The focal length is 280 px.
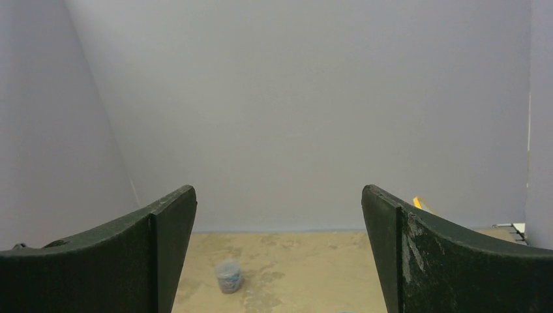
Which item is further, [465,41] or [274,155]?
[274,155]

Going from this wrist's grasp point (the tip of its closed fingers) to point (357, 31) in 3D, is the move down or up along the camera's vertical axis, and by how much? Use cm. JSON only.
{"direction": "up", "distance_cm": 31.0}

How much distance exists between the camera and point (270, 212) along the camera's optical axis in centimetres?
87.8

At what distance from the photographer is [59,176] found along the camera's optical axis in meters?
0.813

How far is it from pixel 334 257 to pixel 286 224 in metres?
0.219

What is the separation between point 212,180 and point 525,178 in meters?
0.823

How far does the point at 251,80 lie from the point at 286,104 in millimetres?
115

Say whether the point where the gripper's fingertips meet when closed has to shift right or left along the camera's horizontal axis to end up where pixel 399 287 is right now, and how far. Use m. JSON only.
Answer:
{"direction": "right", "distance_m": 0.045}

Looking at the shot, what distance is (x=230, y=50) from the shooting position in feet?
2.450

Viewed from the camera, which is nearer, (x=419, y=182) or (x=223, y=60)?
(x=419, y=182)

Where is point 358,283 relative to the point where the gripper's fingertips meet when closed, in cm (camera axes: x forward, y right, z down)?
(44.0, 16.2, 24.1)

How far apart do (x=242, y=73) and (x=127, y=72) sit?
39.4cm

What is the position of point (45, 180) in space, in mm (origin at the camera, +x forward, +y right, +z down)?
(780, -658, 54)

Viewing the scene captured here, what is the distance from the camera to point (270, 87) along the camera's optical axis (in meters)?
0.746

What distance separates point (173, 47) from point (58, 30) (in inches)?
14.44

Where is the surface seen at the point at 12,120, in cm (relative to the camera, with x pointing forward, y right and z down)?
(72.2, -69.4, -10.6)

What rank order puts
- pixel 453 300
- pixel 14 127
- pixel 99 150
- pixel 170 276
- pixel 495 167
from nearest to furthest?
pixel 453 300, pixel 170 276, pixel 495 167, pixel 14 127, pixel 99 150

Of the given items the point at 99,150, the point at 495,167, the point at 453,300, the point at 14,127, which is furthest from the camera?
the point at 99,150

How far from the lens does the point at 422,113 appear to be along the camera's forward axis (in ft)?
2.140

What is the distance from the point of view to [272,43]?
0.706 meters

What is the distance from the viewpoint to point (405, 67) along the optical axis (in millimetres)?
632

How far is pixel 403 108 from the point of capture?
0.661 m

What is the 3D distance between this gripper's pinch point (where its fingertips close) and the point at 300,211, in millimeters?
709

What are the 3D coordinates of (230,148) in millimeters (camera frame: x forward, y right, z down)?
(850, -154, -39)

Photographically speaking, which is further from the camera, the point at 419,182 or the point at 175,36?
the point at 175,36

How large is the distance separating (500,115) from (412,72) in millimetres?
208

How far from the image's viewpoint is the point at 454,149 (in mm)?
656
